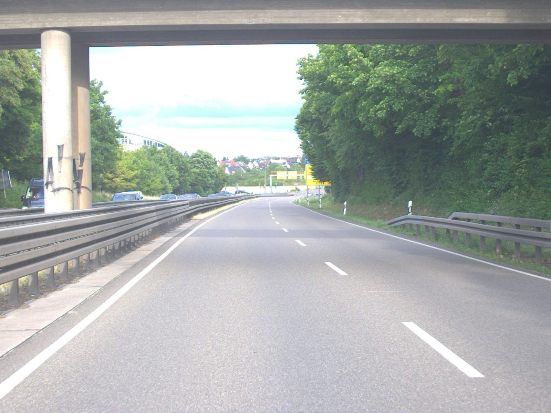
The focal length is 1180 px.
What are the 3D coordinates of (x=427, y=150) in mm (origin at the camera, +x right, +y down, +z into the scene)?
(9370, -3396, 72666)

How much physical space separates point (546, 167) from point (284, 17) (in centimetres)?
2217

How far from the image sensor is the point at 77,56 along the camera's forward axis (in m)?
24.0

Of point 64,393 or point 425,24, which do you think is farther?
point 425,24

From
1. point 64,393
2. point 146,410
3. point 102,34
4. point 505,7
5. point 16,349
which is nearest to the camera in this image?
point 146,410

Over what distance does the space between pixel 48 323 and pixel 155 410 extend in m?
5.45

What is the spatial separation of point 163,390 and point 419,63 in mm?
47785

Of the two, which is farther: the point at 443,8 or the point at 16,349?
the point at 443,8

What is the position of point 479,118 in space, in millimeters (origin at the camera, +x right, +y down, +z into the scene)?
(8465, -3626, 49017)

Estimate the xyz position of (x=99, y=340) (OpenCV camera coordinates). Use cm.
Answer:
(-177, 133, 1183)

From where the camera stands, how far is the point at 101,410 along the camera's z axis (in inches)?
321

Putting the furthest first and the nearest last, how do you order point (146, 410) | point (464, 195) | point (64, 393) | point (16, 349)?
point (464, 195) → point (16, 349) → point (64, 393) → point (146, 410)

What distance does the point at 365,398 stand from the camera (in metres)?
8.72

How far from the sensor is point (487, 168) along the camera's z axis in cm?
5266

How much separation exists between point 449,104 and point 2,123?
82.2 feet

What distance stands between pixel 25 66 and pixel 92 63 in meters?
36.6

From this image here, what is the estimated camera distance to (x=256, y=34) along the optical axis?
26.3 meters

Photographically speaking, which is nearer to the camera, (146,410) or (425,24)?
(146,410)

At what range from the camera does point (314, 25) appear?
2389cm

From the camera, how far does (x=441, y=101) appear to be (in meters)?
58.7

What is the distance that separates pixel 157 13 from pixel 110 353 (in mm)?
13649

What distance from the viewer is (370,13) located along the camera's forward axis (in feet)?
76.2

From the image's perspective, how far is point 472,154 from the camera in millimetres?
60536
